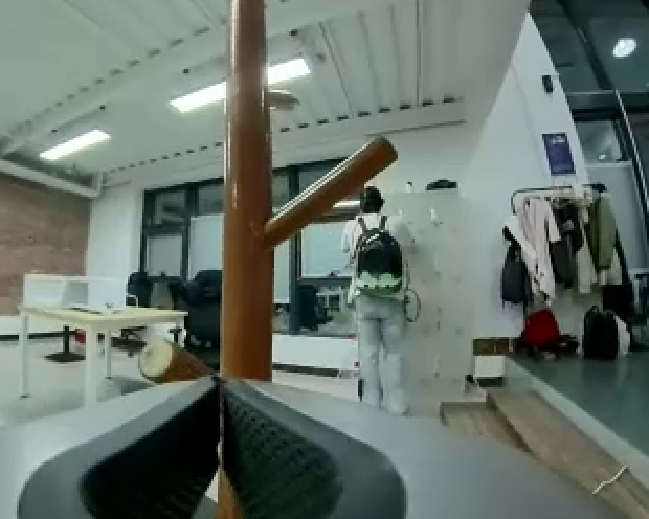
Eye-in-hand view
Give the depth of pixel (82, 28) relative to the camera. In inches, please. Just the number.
59.0
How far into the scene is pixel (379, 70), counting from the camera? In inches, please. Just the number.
107.6
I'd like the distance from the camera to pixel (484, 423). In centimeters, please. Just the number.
204.8
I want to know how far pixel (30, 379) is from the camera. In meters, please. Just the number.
2.017
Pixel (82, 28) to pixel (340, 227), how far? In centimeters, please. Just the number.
334.7
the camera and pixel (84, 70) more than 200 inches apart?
No.
